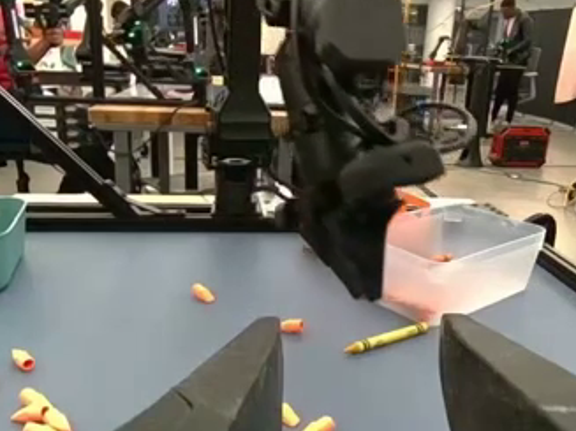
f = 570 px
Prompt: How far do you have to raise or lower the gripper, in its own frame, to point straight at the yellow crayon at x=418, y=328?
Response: down by 0.185 meters

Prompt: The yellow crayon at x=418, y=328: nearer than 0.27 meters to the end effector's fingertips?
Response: no

